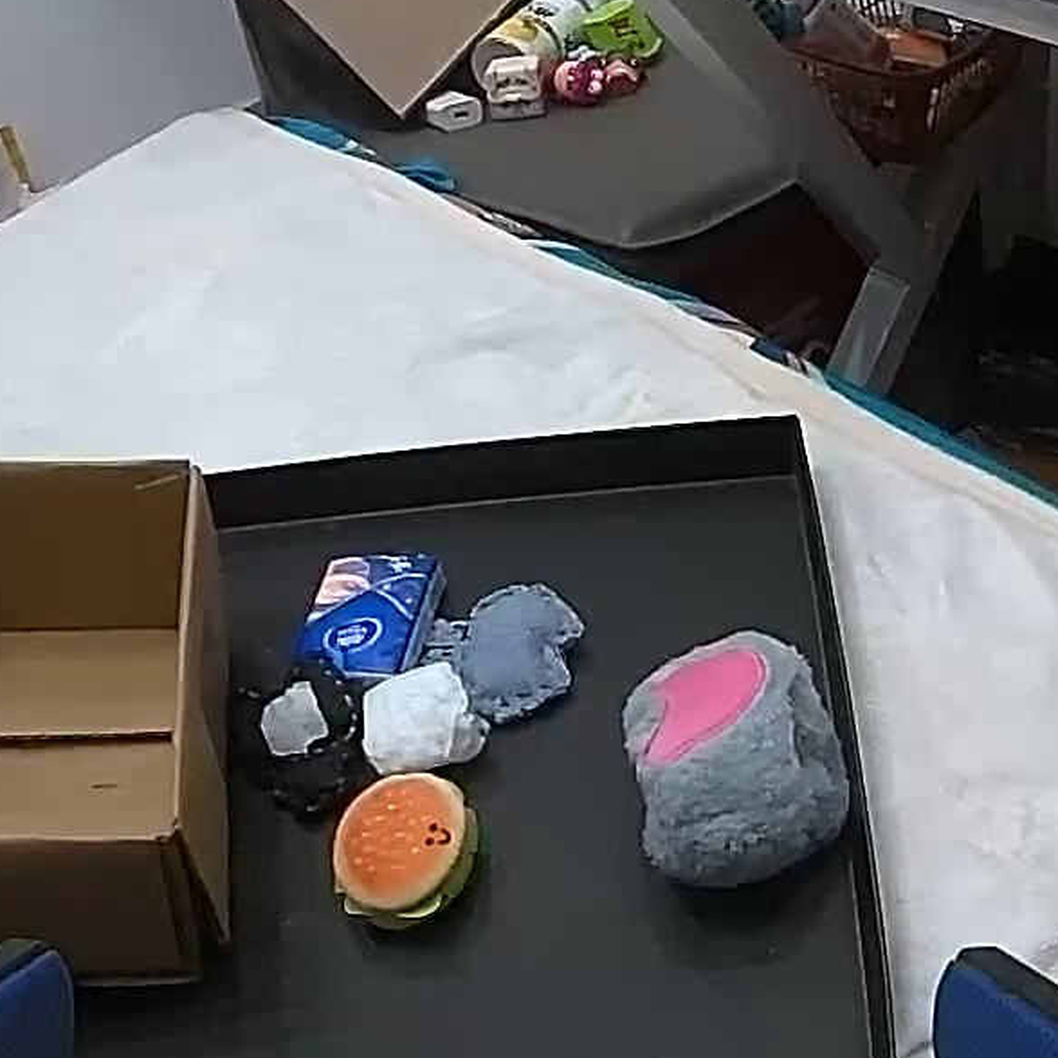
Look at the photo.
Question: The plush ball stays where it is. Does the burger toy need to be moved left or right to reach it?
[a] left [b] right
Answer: [b] right

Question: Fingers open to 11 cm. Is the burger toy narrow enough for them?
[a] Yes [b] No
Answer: [a] Yes

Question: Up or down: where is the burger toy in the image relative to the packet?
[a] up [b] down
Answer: [b] down

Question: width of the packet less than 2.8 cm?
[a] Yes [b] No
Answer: [b] No

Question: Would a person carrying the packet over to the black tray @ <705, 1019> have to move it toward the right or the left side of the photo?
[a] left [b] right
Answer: [b] right

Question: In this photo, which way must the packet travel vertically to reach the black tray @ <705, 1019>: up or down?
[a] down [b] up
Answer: [a] down

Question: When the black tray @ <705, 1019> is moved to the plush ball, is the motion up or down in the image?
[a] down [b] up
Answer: [b] up

